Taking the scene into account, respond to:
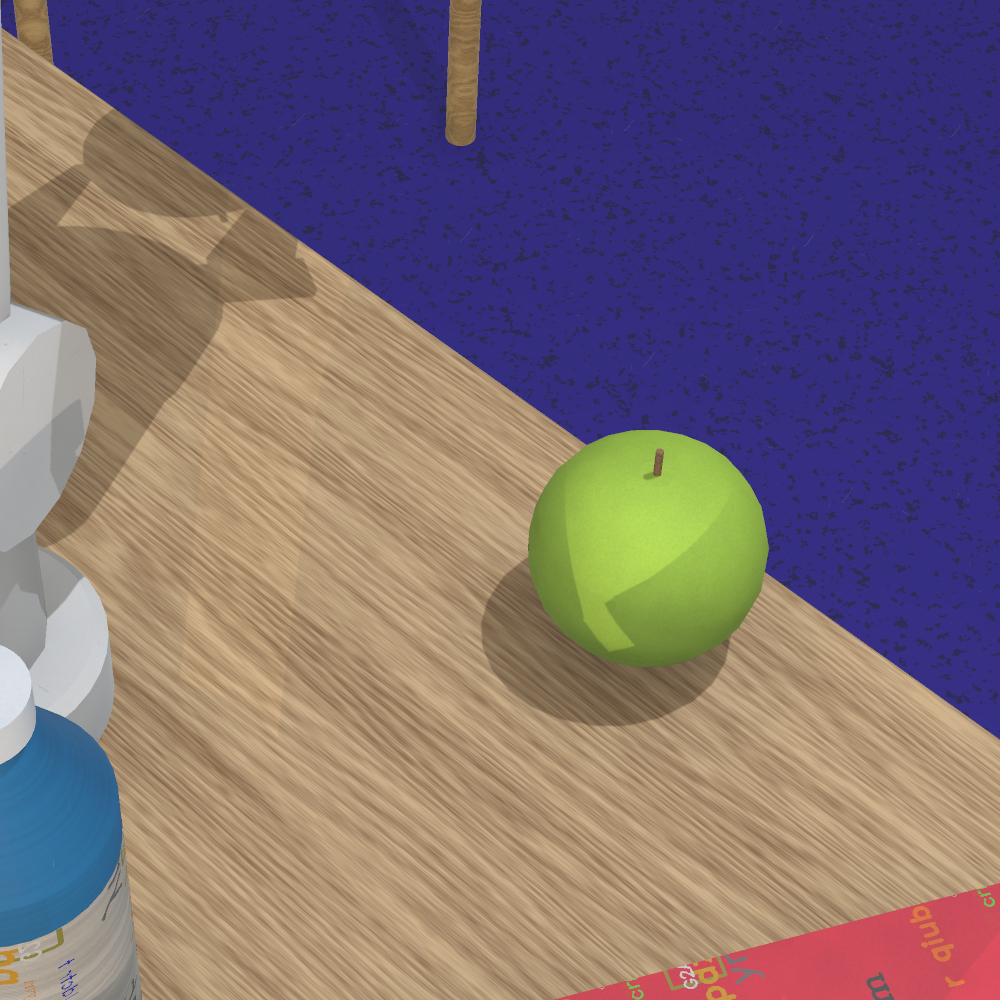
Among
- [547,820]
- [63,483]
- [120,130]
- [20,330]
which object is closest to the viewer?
[20,330]

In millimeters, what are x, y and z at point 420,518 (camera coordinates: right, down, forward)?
(-27, 6, 893)

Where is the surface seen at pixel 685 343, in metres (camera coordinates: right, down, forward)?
(0.161, -0.136, 2.290)

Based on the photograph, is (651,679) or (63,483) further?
(651,679)

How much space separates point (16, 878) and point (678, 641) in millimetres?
246

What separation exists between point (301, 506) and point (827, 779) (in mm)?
202

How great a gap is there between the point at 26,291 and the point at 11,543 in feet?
0.815

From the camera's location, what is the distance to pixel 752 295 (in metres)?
2.334

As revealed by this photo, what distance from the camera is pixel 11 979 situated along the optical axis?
67.7cm

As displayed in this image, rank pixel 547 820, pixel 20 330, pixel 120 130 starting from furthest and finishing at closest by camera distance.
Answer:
pixel 120 130
pixel 547 820
pixel 20 330

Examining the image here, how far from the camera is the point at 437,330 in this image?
228.9cm

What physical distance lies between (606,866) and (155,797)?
140mm

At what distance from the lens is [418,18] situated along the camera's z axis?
2.576m

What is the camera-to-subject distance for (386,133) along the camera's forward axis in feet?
8.070

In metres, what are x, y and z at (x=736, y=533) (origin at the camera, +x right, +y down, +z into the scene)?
(0.073, 0.010, 0.815)

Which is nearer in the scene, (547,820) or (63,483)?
(63,483)

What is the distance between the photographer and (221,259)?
0.974 metres

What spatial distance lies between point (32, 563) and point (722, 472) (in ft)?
0.703

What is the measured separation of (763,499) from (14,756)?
1.564 metres

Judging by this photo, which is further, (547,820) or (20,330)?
(547,820)

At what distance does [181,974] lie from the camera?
77.1 centimetres

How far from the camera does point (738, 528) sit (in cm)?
81.6

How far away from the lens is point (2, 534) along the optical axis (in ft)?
2.369
